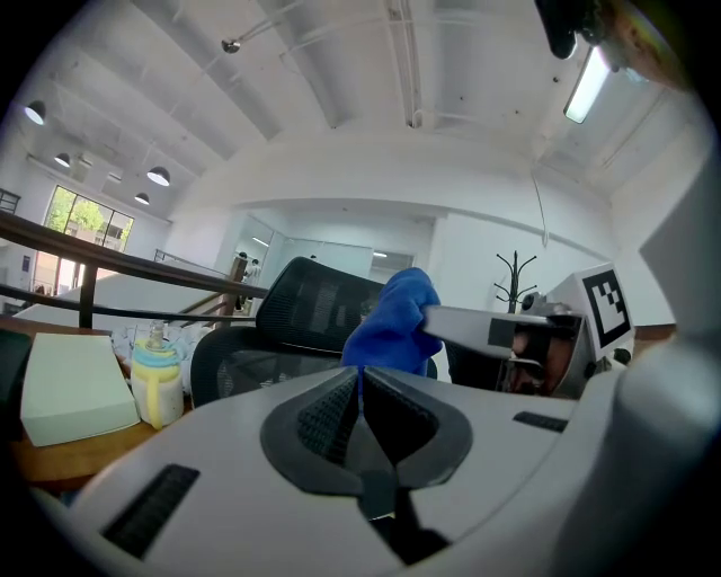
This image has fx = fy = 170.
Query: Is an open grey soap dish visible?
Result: no
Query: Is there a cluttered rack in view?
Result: no
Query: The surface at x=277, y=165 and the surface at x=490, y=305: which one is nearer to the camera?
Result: surface at x=490, y=305
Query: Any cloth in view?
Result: yes
